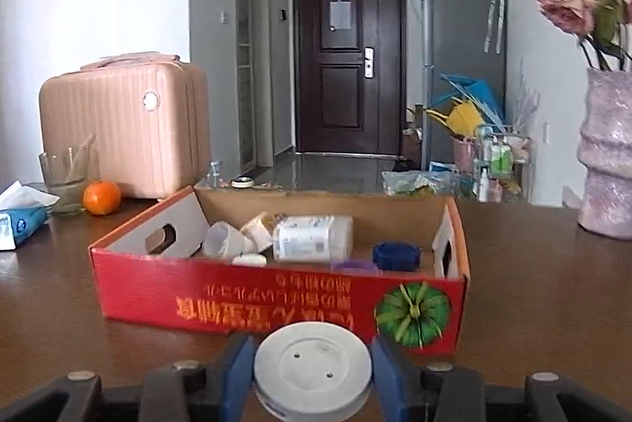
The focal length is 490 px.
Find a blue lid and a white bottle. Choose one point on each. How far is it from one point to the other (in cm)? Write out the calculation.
Blue lid: at (394, 256), depth ≈ 52.0 cm
White bottle: at (312, 237), depth ≈ 52.0 cm
Offset in the image plane ≈ 9.0 cm
Depth offset = 52.0 − 52.0 = 0.0 cm
Distance = √(offset in the image plane² + depth offset²) = √(9.0² + 0.0²) = 9.0 cm
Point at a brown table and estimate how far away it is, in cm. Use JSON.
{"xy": [574, 334], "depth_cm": 38.6}
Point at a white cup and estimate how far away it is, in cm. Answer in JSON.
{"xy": [225, 243], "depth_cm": 52.4}
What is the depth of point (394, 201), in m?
0.550
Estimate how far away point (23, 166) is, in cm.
341.7
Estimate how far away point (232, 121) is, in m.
3.704
